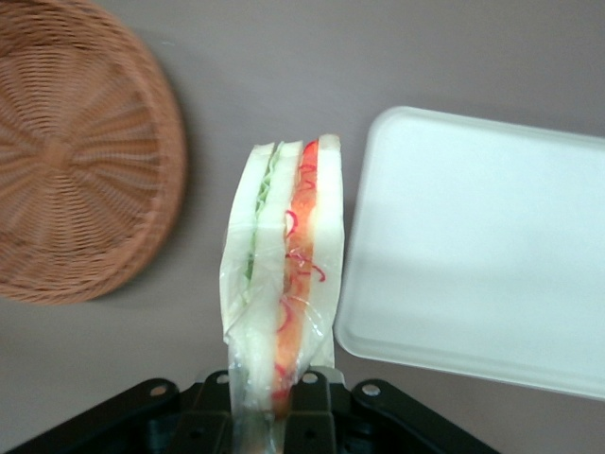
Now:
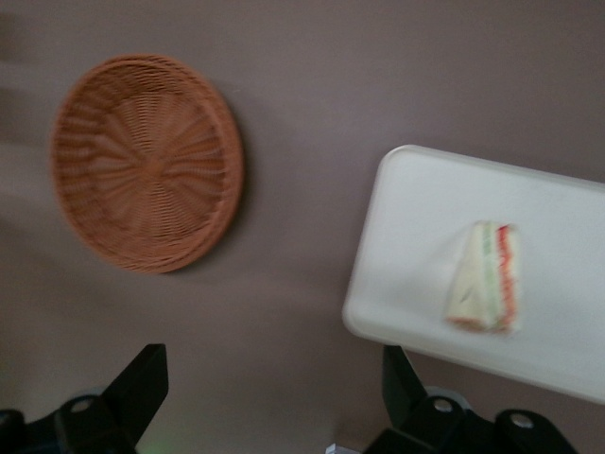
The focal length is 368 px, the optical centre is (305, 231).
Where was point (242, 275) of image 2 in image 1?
[196, 293]
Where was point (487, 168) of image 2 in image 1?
[502, 131]
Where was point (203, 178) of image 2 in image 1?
[130, 165]
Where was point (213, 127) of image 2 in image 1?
[138, 93]
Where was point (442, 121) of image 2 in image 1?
[444, 73]
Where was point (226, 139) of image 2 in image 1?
[157, 105]
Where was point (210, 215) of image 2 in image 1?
[144, 216]
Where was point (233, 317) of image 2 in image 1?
[189, 349]
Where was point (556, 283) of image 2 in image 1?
[590, 268]
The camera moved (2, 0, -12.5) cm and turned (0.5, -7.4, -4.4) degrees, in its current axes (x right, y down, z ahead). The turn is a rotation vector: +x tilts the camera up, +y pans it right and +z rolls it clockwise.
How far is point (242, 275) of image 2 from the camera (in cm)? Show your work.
In image 1: (196, 293)
Lens distortion: small
Without the rotation = (196, 293) rotated by (-0.5, 7.4, 4.4) degrees = (242, 288)
Shift in y = 288 - 275 = 13 px
Pixels from centre = 288 - 231 = 57 px
Depth = (focal length * move down - pixels from centre * move ahead) / shift = (368 * 0 - 57 * (-12.5)) / 13 = (0 - (-712.5)) / 13 = 712.5 / 13 = 54.8 cm
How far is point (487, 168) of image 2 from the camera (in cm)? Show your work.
In image 1: (502, 131)
Lens distortion: small
Without the rotation = (502, 131) rotated by (-0.5, 7.4, 4.4) degrees = (575, 145)
Shift in x = 575 - 487 = 88 px
Pixels from centre = 575 - 305 = 270 px
Depth = (focal length * move right - pixels from centre * move ahead) / shift = (368 * 2 - 270 * (-12.5)) / 88 = (736 - (-3375)) / 88 = 4111 / 88 = 46.7 cm
